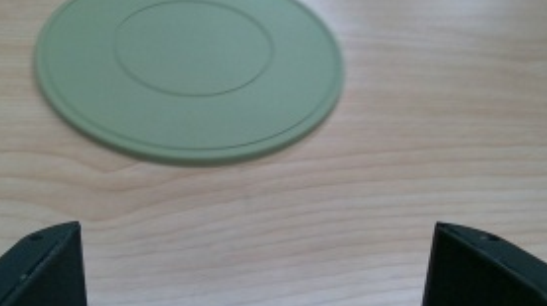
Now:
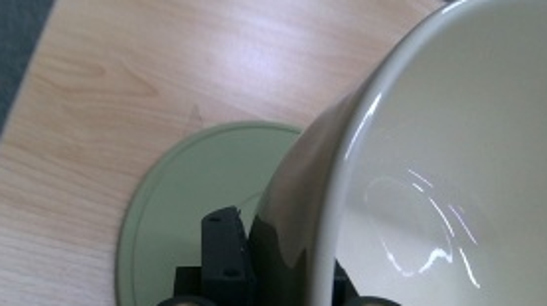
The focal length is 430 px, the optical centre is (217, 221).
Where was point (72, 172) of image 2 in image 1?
[1, 24]
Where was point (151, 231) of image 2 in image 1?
[60, 38]
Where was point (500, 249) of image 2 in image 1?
out of view
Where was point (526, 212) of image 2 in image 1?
out of view
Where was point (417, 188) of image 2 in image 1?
out of view
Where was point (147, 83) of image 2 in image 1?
out of view
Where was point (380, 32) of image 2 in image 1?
out of view
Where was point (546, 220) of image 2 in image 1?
out of view
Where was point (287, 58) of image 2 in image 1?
out of view
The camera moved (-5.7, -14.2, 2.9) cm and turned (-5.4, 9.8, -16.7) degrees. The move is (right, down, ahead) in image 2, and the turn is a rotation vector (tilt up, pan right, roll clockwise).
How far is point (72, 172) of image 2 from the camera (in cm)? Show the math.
Same point in image 1: (1, 24)
Lens distortion: small
With the camera's turn undone = (1, 24) rotated by (5.4, -9.8, 16.7) degrees = (-30, -126)
Parallax in y = -126 - 172 = -298 px
Pixels from centre = -126 - 221 = -347 px
Depth = (focal length × move down - pixels from centre × move ahead) / parallax = (430 × (-14.2) - (-347) × 2.9) / (-298) = (-6106 - (-1006.3)) / (-298) = -5099.7 / (-298) = 17.1 cm
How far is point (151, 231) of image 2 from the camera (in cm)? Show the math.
Same point in image 1: (60, 38)
Lens distortion: small
With the camera's turn undone = (60, 38) rotated by (5.4, -9.8, 16.7) degrees = (36, -82)
Parallax in y = -82 - 231 = -313 px
Pixels from centre = -82 - 221 = -303 px
Depth = (focal length × move down - pixels from centre × move ahead) / parallax = (430 × (-14.2) - (-303) × 2.9) / (-313) = (-6106 - (-878.7)) / (-313) = -5227.3 / (-313) = 16.7 cm
